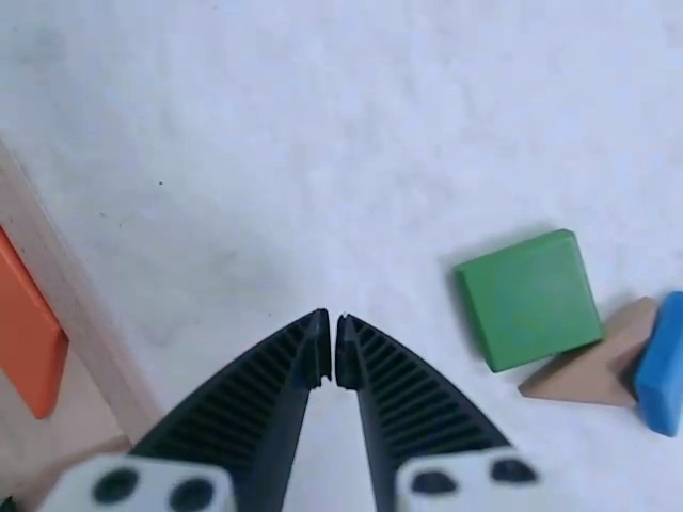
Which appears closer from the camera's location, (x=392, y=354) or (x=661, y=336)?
(x=392, y=354)

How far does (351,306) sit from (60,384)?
0.109 m

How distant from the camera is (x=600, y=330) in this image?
154 mm

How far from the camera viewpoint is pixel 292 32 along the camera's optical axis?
150 millimetres

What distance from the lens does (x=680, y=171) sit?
15.0 cm

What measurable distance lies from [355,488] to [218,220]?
110mm

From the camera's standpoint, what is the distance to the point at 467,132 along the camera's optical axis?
0.152 metres

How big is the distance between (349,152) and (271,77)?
0.034 metres

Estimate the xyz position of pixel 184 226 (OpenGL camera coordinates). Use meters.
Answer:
(-0.051, 0.007, -0.164)

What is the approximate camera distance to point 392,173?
0.156m

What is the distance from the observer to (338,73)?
0.496 feet

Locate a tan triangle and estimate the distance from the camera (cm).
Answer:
[598,367], 15.8 cm

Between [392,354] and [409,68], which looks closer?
[392,354]

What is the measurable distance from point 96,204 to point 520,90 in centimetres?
14.2

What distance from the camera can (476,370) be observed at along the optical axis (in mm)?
168

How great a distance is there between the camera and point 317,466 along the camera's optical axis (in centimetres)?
17.9

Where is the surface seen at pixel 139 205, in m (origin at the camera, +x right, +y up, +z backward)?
(-0.066, 0.015, -0.164)

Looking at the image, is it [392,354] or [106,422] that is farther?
[106,422]

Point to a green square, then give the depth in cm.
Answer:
(528, 299), 15.3 cm
